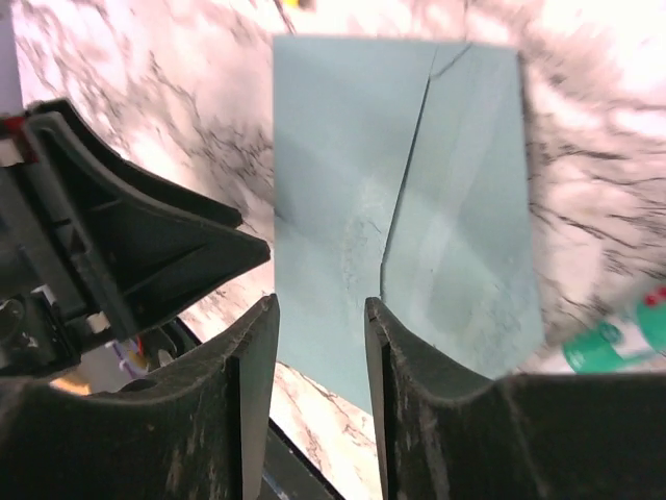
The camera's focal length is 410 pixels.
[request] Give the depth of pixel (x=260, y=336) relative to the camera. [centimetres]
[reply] Estimated at 11.3 centimetres.
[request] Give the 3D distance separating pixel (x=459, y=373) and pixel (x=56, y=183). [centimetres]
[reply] It's about 16.3 centimetres.
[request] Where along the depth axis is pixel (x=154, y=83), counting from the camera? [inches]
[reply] I'd say 11.9 inches.
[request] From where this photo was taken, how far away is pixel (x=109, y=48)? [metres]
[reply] The depth is 0.325 metres.
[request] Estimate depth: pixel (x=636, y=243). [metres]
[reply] 0.150 metres or so.
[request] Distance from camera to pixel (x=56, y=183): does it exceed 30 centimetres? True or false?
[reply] false
